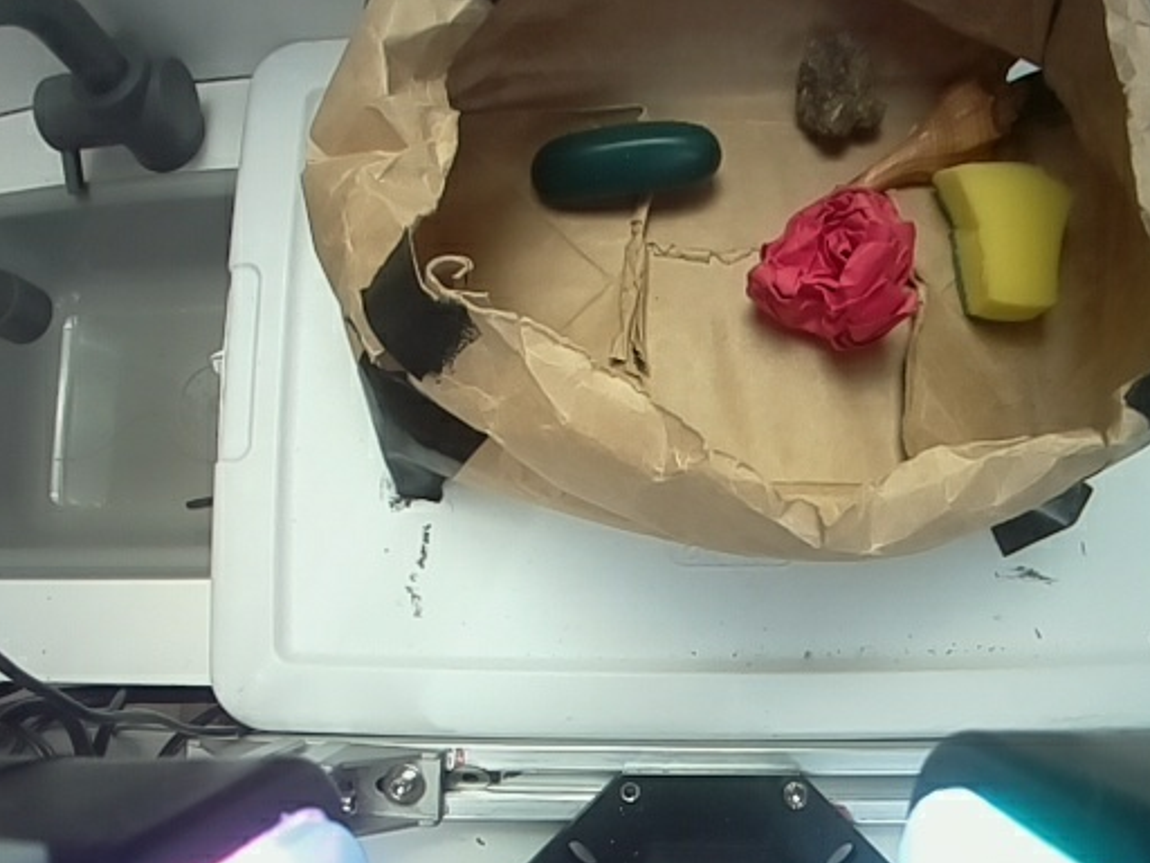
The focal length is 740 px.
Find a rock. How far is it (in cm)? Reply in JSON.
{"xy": [838, 93], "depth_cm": 26.8}
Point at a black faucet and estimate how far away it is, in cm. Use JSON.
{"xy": [140, 113], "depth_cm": 29.2}
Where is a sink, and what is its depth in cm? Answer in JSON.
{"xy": [55, 371], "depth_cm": 37.9}
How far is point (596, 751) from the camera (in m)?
0.277
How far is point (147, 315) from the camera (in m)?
0.381
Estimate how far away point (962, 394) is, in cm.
27.4
